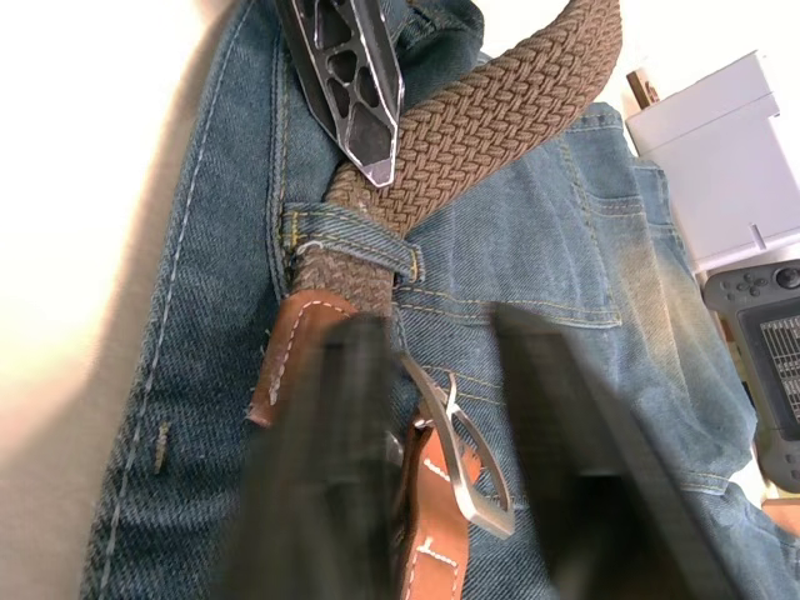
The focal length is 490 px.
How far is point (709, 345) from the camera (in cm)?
39.7
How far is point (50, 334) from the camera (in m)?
0.091
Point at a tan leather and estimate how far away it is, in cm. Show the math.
Location: (309, 311)
Endpoints: (253, 396), (329, 293)
Size in pixels = sqrt((329 - 253)**2 + (396 - 293)**2) = 128 px
Physical size ~ 2.8 cm
Depth = focal length * physical size / size in pixels = 490 * 2.8 / 128 = 10.7 cm
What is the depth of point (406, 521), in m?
0.098
